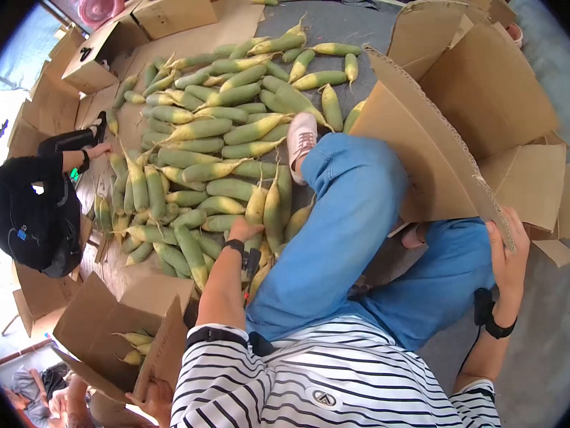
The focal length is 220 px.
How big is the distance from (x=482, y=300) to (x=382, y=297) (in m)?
0.212

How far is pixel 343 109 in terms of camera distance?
2.431ft

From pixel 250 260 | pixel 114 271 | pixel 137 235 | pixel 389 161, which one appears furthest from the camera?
pixel 114 271

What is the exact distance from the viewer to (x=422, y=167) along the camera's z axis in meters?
0.368

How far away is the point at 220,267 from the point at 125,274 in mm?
731

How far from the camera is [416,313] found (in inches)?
12.50

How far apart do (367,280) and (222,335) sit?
23.43 inches

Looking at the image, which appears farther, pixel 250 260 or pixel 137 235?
pixel 137 235

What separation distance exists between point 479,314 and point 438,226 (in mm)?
250

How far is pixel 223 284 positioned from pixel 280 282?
0.332 feet

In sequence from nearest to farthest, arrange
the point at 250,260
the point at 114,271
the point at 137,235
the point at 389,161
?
the point at 389,161
the point at 250,260
the point at 137,235
the point at 114,271

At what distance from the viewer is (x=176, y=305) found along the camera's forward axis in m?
0.466

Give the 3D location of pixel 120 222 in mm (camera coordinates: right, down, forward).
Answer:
(-667, 28, 705)

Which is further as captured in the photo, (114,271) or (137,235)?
(114,271)

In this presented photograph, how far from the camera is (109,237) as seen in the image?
0.780 meters

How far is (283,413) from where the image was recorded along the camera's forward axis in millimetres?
135

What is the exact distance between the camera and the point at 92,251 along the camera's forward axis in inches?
30.82

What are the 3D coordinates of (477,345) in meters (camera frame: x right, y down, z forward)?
(0.339, 0.227, 0.216)

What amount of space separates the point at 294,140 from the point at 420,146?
404 millimetres

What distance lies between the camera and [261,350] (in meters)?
0.299

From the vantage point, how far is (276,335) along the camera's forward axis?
0.334m

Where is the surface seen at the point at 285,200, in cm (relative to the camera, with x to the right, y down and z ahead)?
(0.2, -4.2, 66.0)
